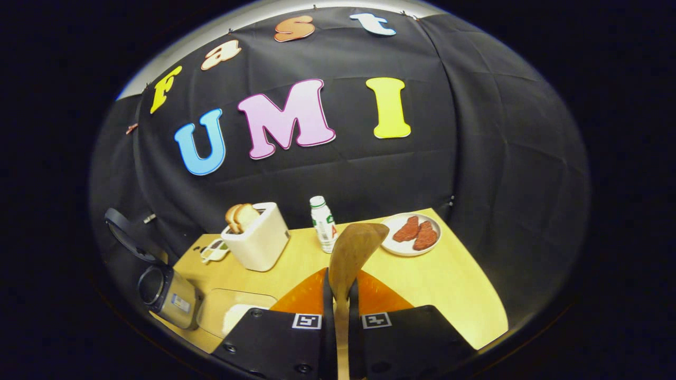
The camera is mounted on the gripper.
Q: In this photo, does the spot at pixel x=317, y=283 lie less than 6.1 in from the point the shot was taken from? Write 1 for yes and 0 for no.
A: 1
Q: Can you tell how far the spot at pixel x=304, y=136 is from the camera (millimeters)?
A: Somewhere near 640 mm.
